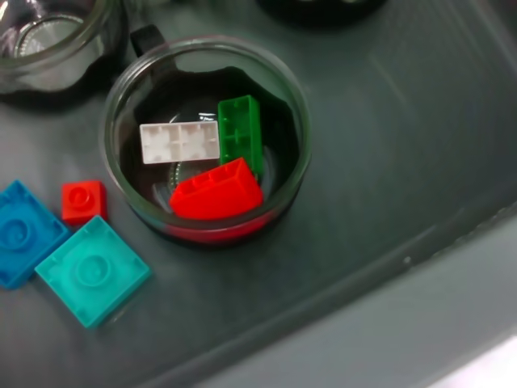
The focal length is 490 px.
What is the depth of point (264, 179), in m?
0.211
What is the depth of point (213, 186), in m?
0.190
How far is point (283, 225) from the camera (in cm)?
21.0
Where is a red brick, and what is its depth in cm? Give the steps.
Position in the image: (83, 202)
Edges: (82, 181), (85, 222)
Size in the image = sqrt((85 - 82)^2 + (222 - 181)^2) = 41 px
Physical size ≈ 1.7 cm
Distance from the camera = focal length * physical size / size in the image = 490 * 1.7 / 41 = 20.3 cm
